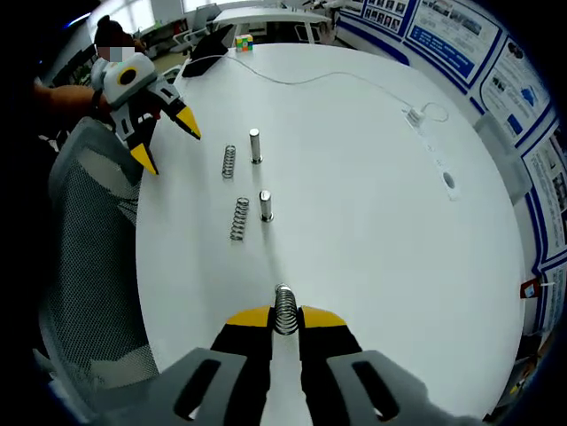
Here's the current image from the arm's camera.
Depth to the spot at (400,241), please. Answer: Roughly 0.233 meters.
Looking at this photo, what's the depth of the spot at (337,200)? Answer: Roughly 0.248 meters.
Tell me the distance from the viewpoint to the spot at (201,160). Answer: Roughly 0.259 meters.
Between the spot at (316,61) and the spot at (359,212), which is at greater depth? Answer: The spot at (316,61).
